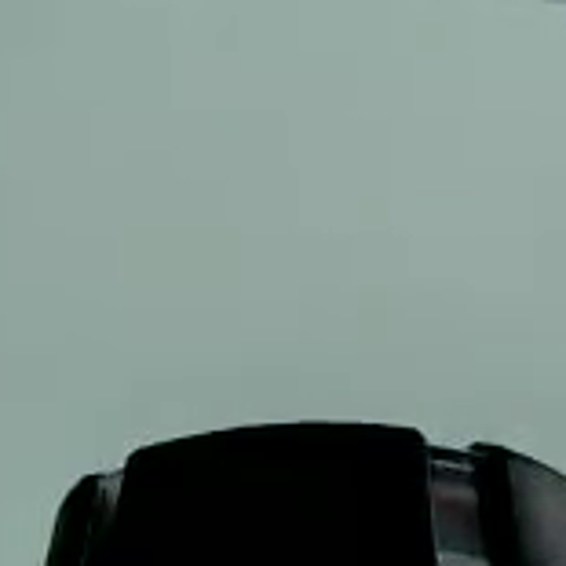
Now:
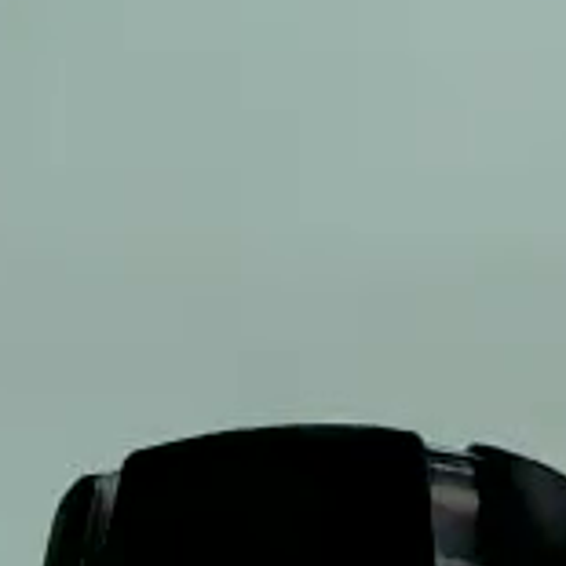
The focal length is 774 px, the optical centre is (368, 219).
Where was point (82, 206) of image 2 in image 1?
[91, 218]
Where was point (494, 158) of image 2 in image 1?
[501, 180]
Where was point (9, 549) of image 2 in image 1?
[10, 549]
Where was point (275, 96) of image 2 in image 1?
[285, 115]
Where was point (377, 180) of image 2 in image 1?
[385, 199]
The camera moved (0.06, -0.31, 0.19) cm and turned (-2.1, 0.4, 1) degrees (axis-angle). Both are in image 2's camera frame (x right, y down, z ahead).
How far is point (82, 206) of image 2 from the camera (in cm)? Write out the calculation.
Match in image 1: (91, 218)
Lens distortion: too large to triangulate
Depth ~ 21.3 cm
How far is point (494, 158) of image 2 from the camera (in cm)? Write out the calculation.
Match in image 1: (501, 180)
Lens distortion: small
Corrected for the turn = (501, 180) rotated by (2.1, -0.4, -1) degrees = (495, 149)
Disparity in y = 149 - 158 = -9 px, too small to triangulate
Depth ~ 25.2 cm
